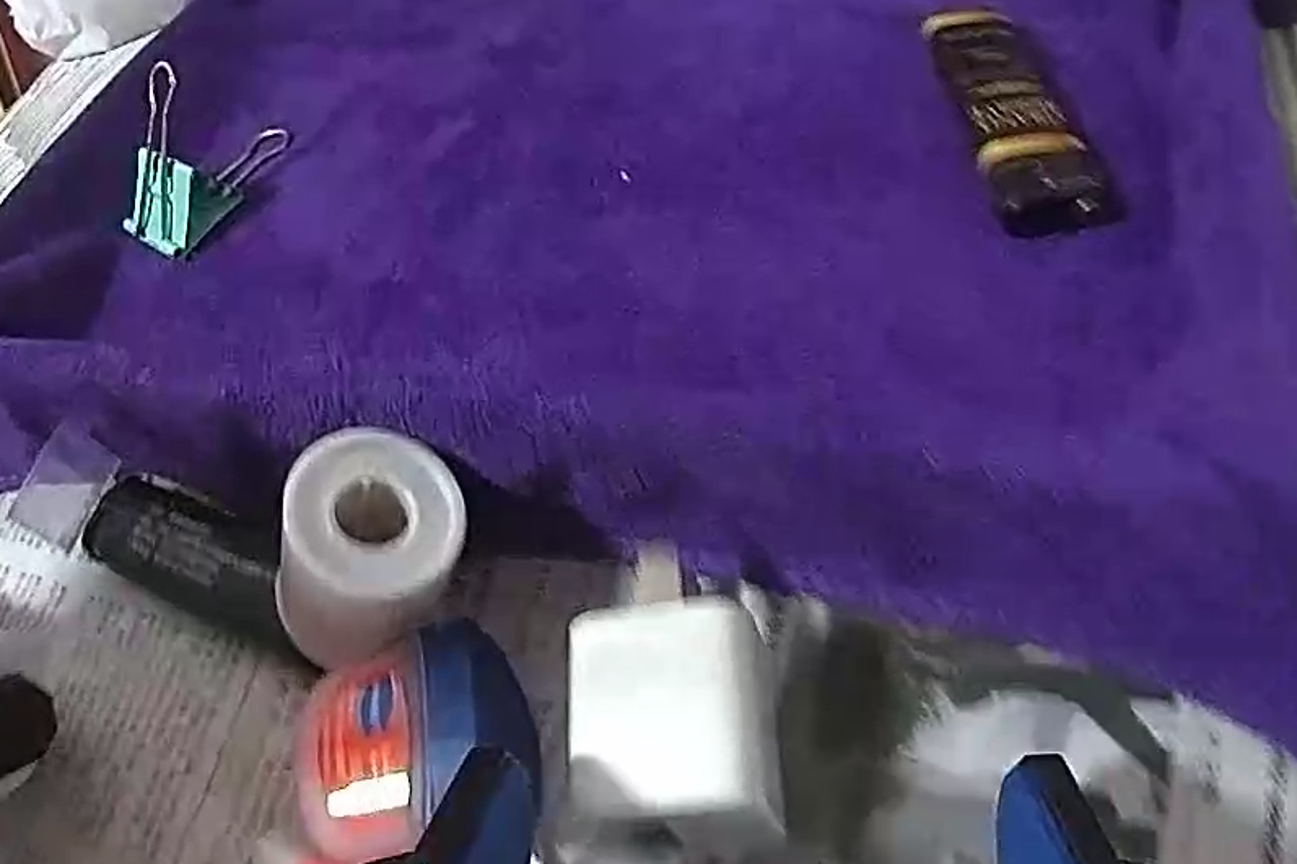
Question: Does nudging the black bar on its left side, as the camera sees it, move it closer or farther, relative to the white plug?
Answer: Closer.

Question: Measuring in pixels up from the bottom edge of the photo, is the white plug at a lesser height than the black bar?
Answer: Yes.

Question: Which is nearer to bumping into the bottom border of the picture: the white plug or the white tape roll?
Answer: The white plug.

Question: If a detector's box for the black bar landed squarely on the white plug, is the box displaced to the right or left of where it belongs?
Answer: Right.

